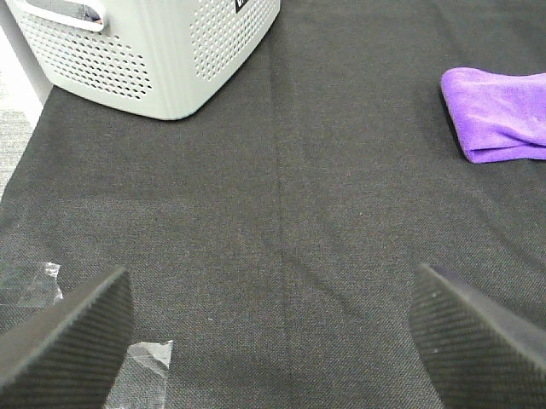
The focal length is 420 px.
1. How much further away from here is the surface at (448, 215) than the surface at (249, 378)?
Approximately 97 mm.
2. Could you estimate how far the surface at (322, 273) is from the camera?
Approximately 391 mm.
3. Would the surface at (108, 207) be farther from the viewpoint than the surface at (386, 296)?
Yes.
